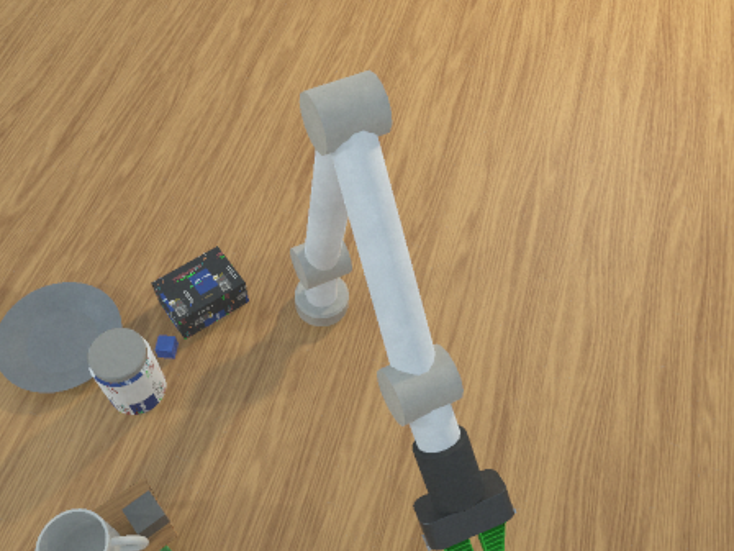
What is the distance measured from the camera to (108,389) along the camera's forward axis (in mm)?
980

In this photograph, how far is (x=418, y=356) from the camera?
0.747 m

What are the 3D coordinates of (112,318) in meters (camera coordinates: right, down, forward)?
(-0.389, 0.066, 1.123)

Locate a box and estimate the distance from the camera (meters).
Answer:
[200,292], 1.102 meters

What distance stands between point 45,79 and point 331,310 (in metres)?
0.752

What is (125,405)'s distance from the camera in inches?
40.47

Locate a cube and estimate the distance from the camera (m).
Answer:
(146,515), 0.888 m

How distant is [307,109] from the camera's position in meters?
0.704

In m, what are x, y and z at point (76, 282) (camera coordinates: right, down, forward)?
(-0.453, 0.011, 1.147)

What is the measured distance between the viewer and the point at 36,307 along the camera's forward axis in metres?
1.134

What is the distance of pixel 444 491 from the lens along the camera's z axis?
31.03 inches

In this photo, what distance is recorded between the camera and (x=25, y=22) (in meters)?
1.476

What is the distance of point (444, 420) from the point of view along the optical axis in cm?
77.0
